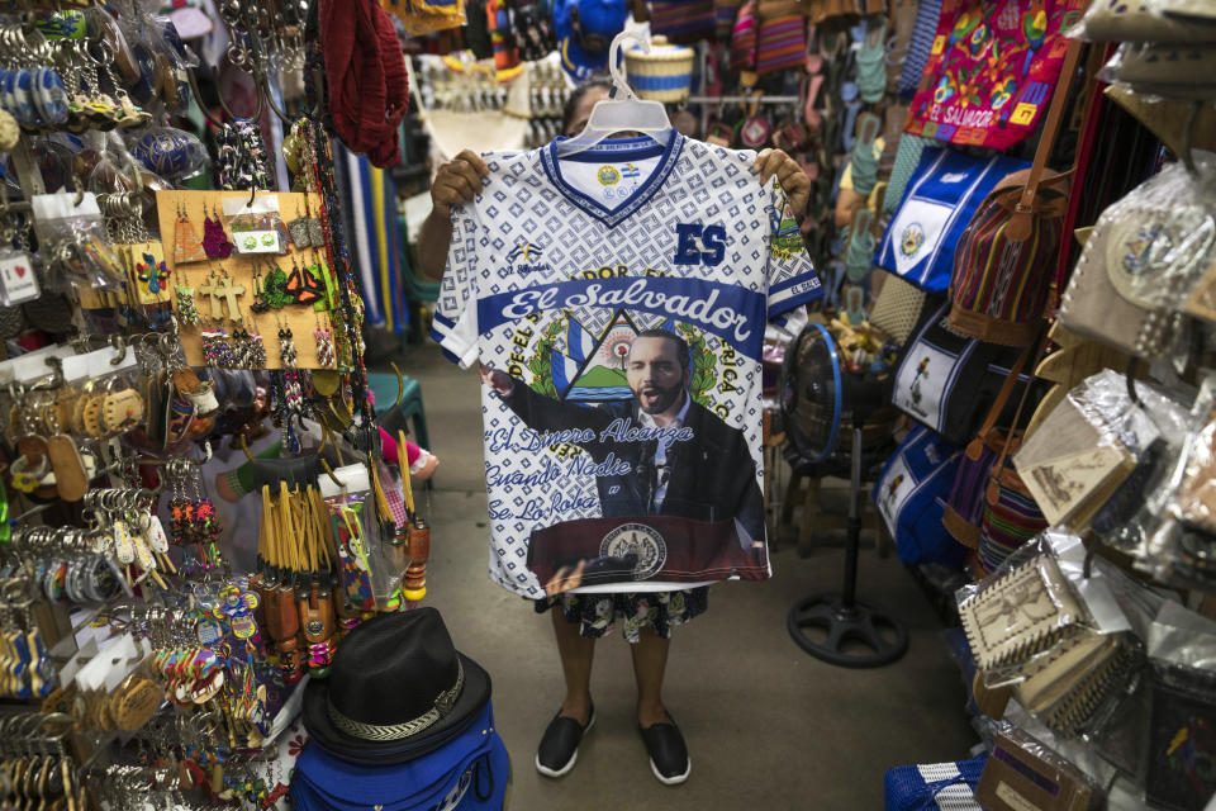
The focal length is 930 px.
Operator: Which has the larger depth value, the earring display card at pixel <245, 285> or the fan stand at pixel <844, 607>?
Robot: the fan stand
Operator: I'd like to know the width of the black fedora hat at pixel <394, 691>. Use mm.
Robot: Around 276 millimeters, I'd say.
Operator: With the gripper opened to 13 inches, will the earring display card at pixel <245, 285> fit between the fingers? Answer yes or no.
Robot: Yes.
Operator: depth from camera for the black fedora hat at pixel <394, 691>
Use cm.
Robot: Roughly 141.7 centimeters from the viewpoint.
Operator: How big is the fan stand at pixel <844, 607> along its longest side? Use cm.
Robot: I'd put the fan stand at pixel <844, 607> at 64.0 centimeters.
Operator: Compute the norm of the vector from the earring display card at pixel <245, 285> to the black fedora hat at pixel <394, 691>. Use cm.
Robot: 64.3 centimeters or so.
